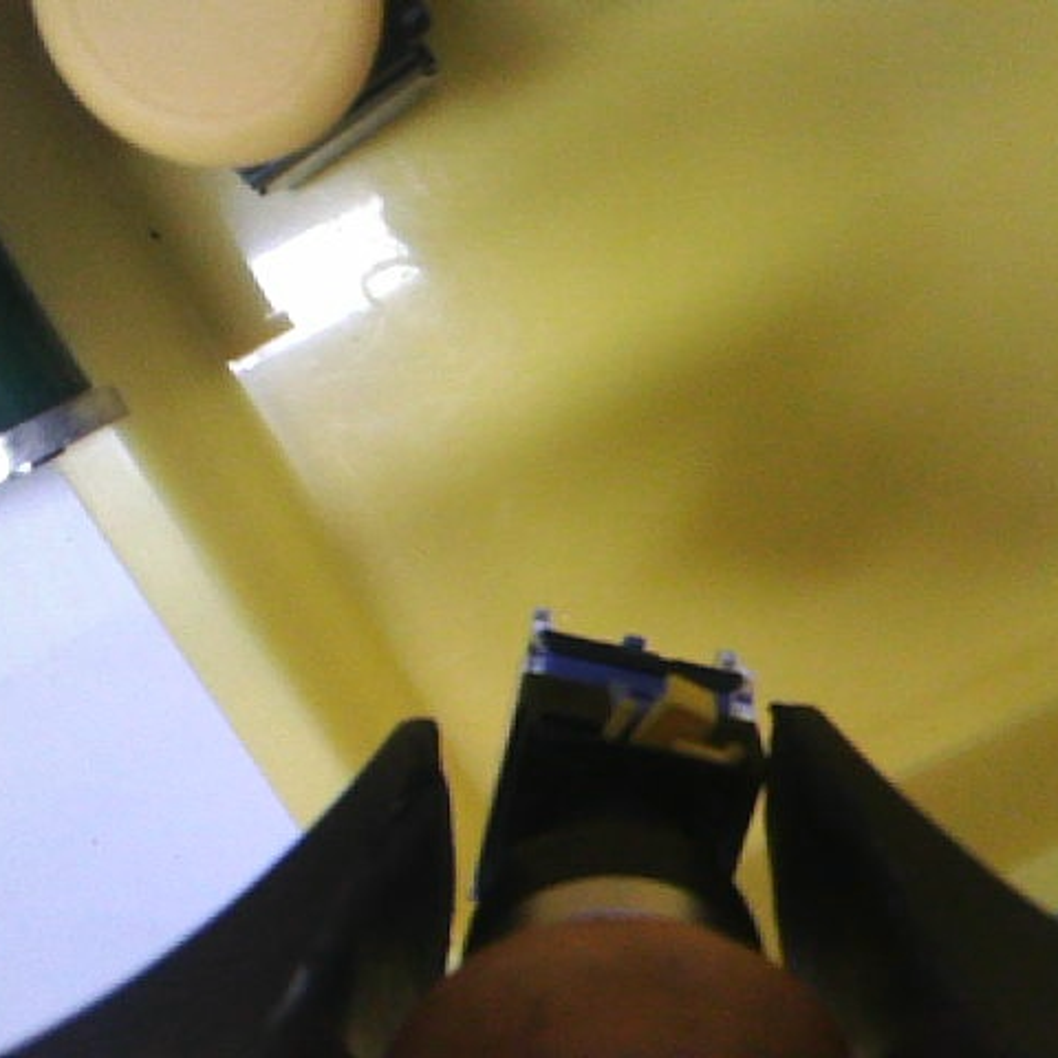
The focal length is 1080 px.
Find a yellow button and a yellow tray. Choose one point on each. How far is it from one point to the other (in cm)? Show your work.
Yellow button: at (212, 82), depth: about 12.9 cm
Yellow tray: at (854, 342), depth: about 21.9 cm
Difference across the image: about 9.9 cm
Depth difference = 21.9 - 12.9 = 9.0 cm
Straight-line distance = sqrt(difference across the image^2 + depth difference^2) = sqrt(9.9^2 + 9.0^2) = 13.4 cm
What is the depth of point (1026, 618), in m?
0.24
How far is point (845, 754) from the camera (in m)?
0.10
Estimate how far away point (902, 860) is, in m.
0.08
